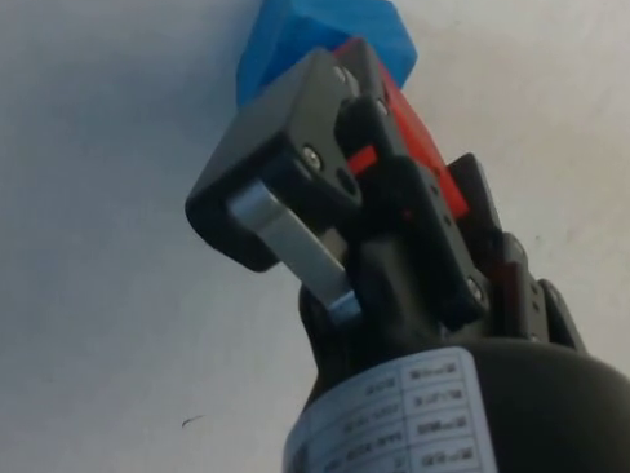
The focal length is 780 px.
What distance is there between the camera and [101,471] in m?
0.481

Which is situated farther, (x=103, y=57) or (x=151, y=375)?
(x=151, y=375)

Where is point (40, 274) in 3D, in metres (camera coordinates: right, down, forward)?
(-0.134, 0.019, 0.383)

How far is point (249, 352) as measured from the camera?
430 mm

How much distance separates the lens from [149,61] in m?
0.321

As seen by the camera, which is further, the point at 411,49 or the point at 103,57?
the point at 103,57

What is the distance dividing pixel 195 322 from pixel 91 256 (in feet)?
0.218

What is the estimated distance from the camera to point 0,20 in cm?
30.5

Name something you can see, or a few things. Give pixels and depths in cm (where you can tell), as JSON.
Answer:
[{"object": "red cube", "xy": [415, 144]}, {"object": "blue cube", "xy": [319, 34], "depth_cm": 26.9}]

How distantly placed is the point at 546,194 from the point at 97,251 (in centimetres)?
21.8

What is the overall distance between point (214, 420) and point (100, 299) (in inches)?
4.42

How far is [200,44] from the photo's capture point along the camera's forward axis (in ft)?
1.044

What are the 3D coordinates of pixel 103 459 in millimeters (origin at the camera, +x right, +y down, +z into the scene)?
(-127, 134, 474)

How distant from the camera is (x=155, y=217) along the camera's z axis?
369 mm

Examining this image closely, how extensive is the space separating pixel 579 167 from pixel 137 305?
228 millimetres

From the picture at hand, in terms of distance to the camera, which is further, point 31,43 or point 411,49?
point 31,43

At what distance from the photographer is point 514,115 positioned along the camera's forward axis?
35.3cm

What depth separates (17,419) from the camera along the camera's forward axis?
1.462 feet
